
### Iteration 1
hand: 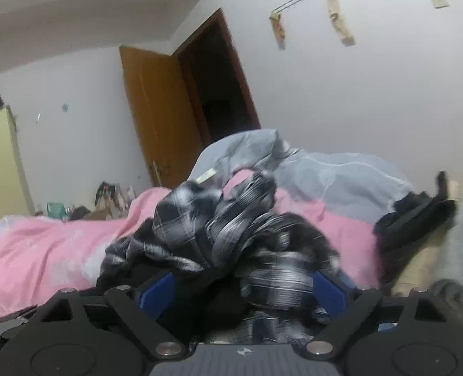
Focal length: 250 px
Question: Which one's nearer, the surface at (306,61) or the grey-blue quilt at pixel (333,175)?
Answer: the grey-blue quilt at pixel (333,175)

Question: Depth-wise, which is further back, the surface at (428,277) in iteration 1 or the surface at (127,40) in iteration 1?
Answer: the surface at (127,40) in iteration 1

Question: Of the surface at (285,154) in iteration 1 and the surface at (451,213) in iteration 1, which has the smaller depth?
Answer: the surface at (451,213) in iteration 1


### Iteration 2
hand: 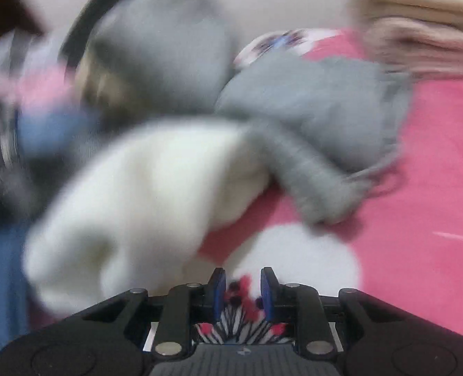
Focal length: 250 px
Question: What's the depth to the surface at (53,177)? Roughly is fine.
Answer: 155 mm

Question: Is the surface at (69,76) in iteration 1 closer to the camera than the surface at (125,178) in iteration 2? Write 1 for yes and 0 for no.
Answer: 0

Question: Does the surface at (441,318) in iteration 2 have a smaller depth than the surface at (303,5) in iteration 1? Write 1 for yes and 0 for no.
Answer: 1

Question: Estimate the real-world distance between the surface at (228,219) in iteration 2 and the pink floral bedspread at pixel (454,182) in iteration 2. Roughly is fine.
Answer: 186 mm

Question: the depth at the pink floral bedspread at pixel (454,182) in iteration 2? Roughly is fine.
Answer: 145 mm

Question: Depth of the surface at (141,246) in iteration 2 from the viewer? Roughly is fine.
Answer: 130 mm

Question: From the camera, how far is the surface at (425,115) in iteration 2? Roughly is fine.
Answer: 202 mm

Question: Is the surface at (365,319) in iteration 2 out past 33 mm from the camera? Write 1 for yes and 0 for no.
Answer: 1

